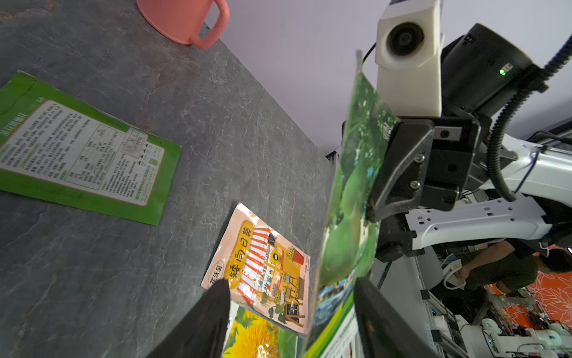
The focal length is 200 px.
Input: what is distance of point <220, 176> to the camera
A. 5.8 inches
B. 12.1 inches
C. 4.0 inches
D. 8.3 inches
Output: B
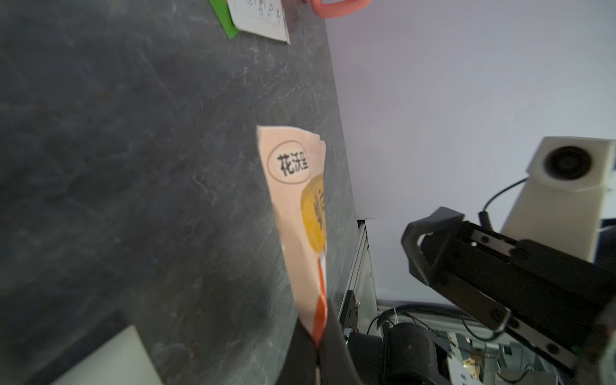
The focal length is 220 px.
Input: what is distance of point <331, 357> to the camera
A. 5.3 inches
B. 2.5 inches
Output: B
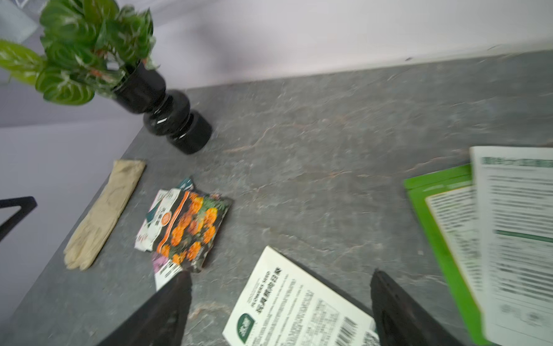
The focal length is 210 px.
Input: what is distance of point <387, 52> to the camera
A. 34.6 inches
B. 13.4 inches
C. 21.5 inches
D. 8.3 inches
Output: B
